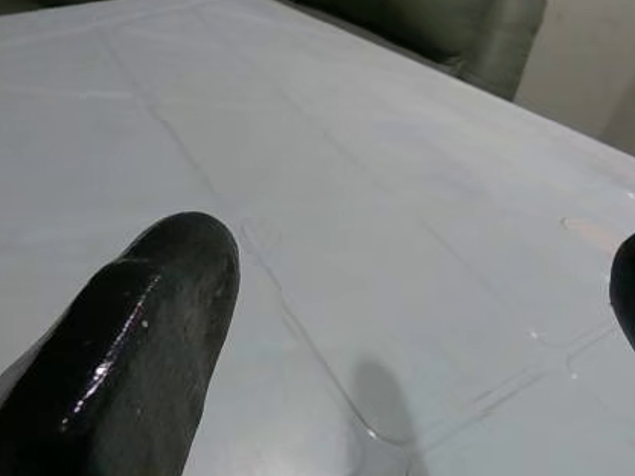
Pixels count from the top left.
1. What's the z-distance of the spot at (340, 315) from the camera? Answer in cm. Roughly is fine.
23 centimetres.
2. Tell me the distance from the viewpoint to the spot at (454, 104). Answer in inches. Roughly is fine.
26 inches.
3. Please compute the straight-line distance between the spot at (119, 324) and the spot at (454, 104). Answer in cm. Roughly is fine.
62 centimetres.
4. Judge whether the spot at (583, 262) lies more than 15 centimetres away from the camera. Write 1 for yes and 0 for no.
1
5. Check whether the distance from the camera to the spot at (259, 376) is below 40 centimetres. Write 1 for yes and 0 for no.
1
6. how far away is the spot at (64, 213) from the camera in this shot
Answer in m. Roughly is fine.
0.22 metres.
